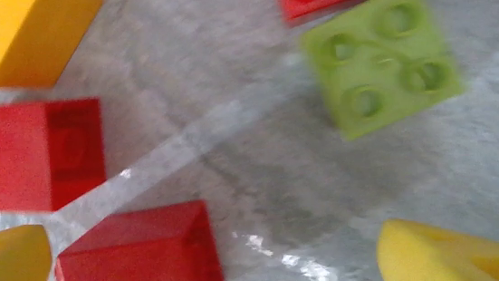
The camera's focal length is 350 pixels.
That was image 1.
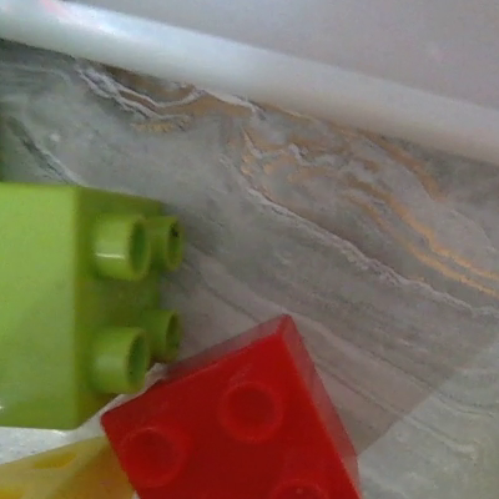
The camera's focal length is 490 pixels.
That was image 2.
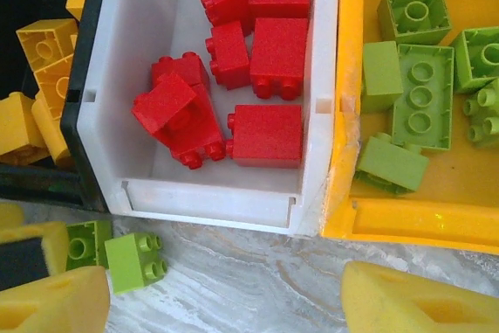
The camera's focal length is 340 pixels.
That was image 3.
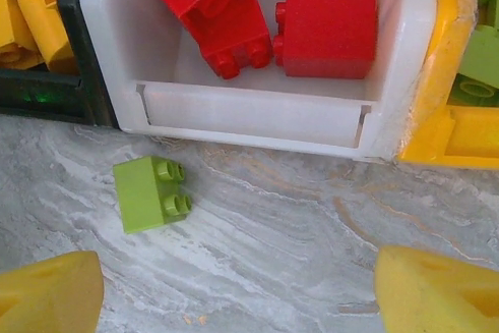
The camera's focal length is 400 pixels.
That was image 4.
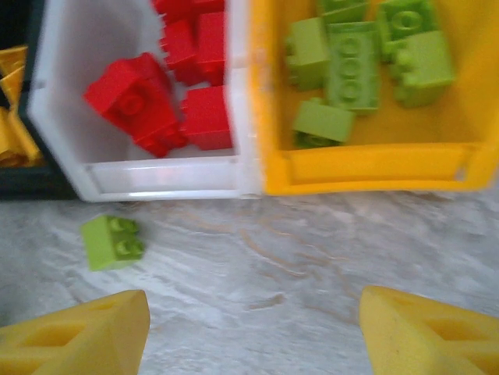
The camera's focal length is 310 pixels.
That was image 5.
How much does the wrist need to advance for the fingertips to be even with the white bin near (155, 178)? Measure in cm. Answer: 9.8 centimetres.
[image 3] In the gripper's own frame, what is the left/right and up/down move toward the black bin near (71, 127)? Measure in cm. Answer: 7.4 centimetres left and 1.1 centimetres up.
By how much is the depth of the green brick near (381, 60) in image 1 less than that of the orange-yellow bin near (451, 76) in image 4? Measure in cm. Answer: 3.6 centimetres.
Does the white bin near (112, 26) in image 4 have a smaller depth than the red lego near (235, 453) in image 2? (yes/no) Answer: No.
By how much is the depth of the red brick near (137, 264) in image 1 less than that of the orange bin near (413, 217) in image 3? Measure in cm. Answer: 6.6 centimetres.
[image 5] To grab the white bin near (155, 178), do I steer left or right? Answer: Left.
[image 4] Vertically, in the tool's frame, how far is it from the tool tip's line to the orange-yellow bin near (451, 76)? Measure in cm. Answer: 3.0 centimetres up.
